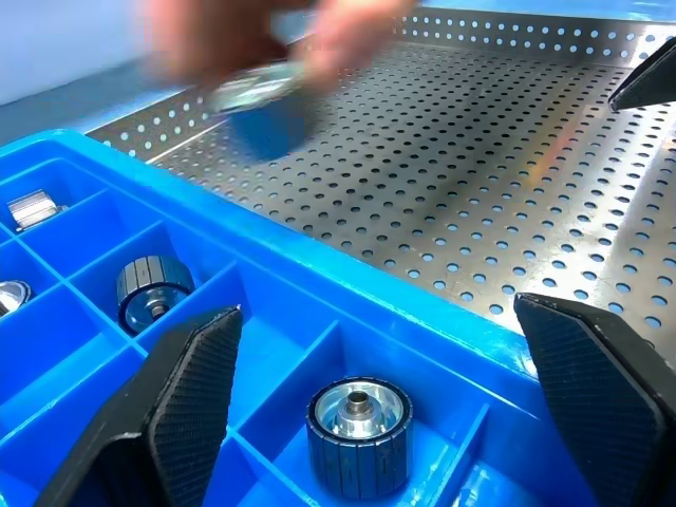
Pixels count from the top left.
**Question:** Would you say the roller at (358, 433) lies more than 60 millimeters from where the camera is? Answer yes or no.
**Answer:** Yes

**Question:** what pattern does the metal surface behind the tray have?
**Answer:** Rows of small round holes

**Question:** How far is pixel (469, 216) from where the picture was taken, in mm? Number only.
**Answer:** 265

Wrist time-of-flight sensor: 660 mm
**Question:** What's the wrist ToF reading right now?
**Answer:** The wrist time-of-flight sensor reads 660 mm.

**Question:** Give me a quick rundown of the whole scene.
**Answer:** A blue divided tray holds a few ridged dark cylindrical parts and some shiny metal pieces, with black textured gripper fingers reaching in over it. Behind the tray is a perforated metal surface. A blurred hand near the top is holding another part.

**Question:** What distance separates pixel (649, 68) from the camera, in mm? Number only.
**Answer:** 171

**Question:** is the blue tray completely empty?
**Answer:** No, some of its compartments have parts in them.

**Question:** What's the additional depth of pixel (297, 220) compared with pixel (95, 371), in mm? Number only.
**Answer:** 135

